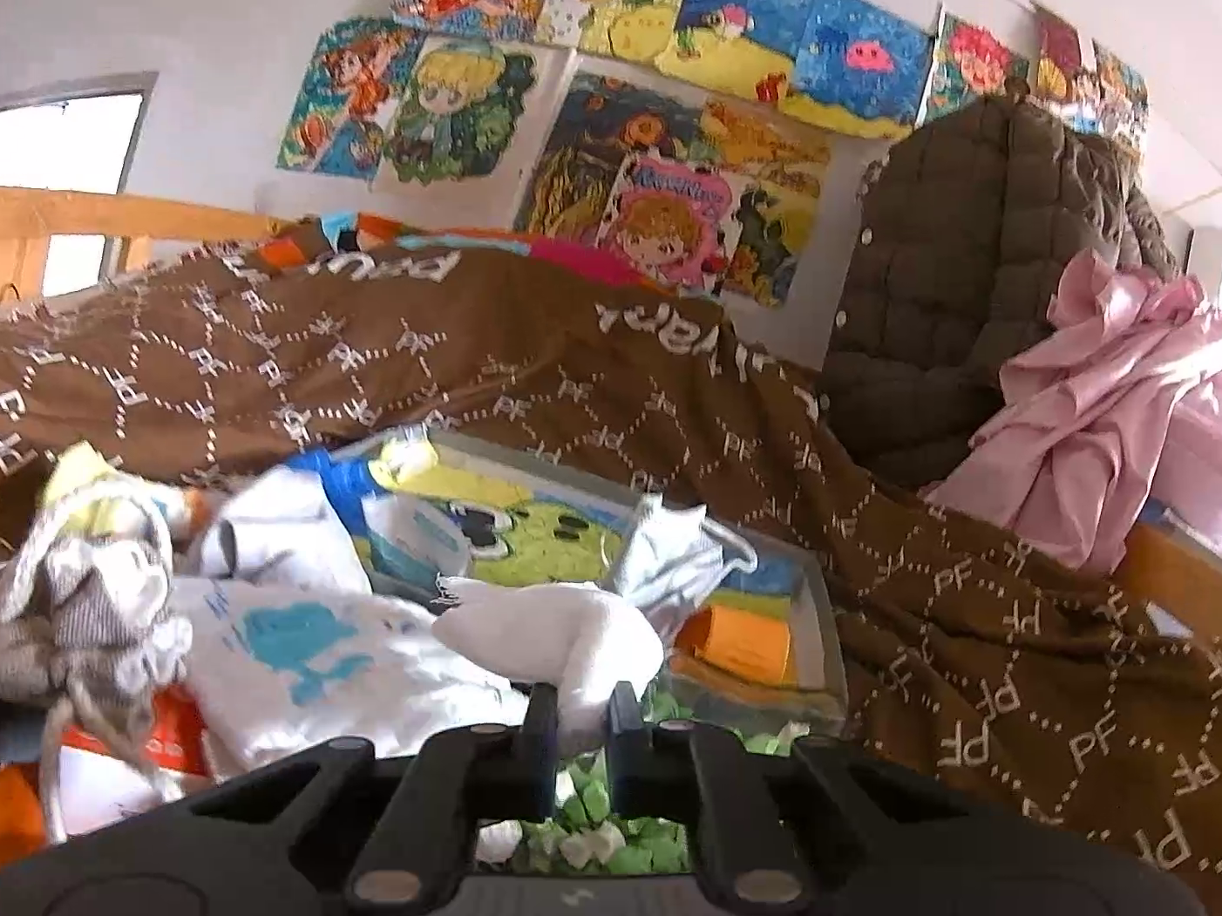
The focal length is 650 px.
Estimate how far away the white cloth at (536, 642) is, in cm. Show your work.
True size: about 3.1 cm
Opposite edges: (504, 678), (591, 583)
Size in the image = sqrt((591 - 504)^2 + (678 - 583)^2) = 129 px
Depth = focal length * true size / size in the image = 650 * 3.1 / 129 = 15.6 cm
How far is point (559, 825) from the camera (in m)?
0.198
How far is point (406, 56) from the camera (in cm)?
100.0
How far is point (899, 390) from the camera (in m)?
0.732
